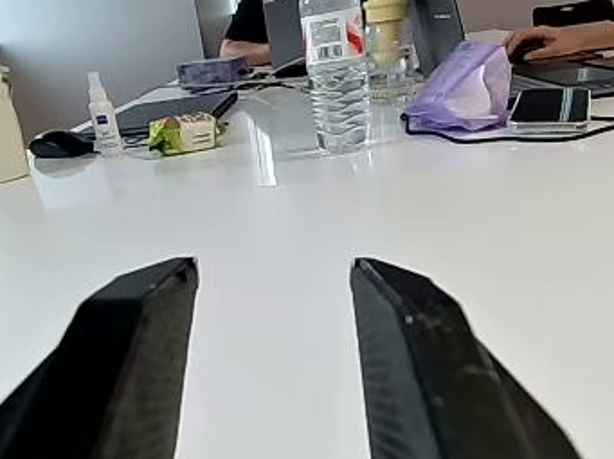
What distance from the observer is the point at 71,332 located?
0.226ft

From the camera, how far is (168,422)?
7.7 centimetres

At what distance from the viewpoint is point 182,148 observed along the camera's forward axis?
0.775m

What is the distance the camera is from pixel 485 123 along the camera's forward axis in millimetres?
653

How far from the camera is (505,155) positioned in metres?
0.564

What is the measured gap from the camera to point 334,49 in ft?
2.032

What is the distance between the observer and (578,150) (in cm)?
54.9

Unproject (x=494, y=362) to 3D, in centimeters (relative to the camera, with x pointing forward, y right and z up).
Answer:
(6.6, 2.2, -1.6)

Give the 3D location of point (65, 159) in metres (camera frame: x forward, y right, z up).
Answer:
(0.841, -0.375, 0.109)

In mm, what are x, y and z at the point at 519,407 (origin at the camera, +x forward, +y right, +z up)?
(62, 24, -20)

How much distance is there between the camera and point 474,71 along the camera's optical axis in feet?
2.171

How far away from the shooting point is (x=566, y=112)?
642mm
